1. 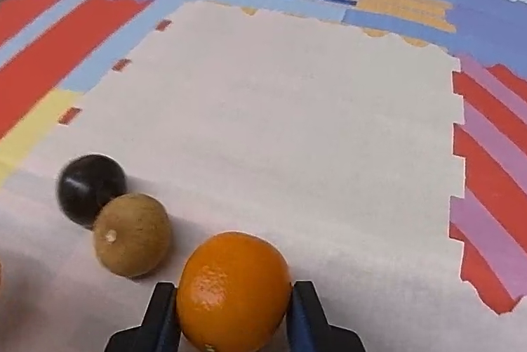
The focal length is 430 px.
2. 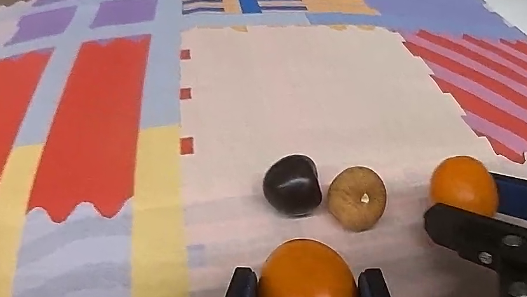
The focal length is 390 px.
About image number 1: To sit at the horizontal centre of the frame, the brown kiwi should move right.
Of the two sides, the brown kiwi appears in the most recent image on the right.
